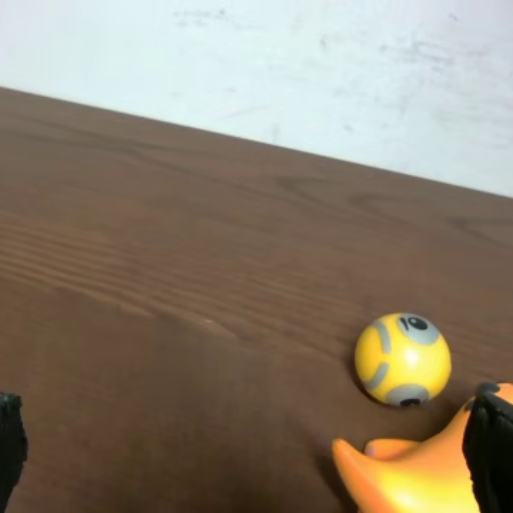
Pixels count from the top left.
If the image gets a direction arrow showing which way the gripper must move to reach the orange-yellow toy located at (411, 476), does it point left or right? Right
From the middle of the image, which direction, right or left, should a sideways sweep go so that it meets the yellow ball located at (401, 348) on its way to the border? Right
